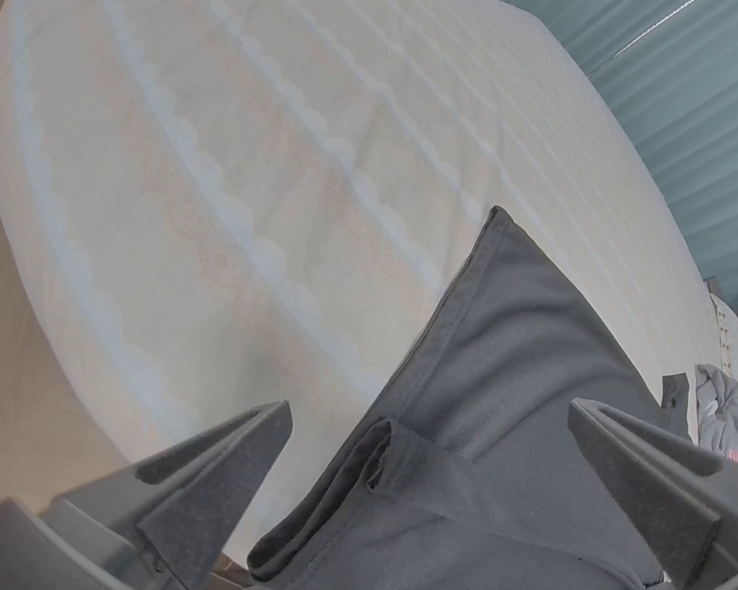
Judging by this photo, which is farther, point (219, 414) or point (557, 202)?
point (557, 202)

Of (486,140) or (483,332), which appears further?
(486,140)

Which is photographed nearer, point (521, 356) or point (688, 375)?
point (521, 356)

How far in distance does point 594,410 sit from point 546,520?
0.18m

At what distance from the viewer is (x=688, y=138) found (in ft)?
2.52

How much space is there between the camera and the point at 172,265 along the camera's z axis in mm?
131

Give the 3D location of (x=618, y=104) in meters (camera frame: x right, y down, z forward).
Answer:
(1.116, -0.873, 0.920)

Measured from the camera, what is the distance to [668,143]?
851mm

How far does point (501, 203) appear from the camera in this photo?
0.807ft

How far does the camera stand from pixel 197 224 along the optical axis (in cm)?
13.9

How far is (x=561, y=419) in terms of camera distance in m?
0.20

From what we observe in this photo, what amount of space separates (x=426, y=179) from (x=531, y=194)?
5.65 inches

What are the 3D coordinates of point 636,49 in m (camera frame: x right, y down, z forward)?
(1.104, -1.054, 0.711)

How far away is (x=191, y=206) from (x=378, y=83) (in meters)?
0.18

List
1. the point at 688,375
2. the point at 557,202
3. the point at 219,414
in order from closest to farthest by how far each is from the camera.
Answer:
1. the point at 219,414
2. the point at 557,202
3. the point at 688,375

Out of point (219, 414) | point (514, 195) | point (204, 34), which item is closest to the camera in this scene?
point (219, 414)

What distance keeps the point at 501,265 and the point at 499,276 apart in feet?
0.04

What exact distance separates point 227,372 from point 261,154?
0.12m

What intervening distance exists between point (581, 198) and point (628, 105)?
49.37 inches

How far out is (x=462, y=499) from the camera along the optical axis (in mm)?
156

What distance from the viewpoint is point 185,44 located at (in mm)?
150

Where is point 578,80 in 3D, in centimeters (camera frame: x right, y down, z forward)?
(64.8, -68.7, 66.9)

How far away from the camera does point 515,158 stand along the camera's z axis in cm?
28.1
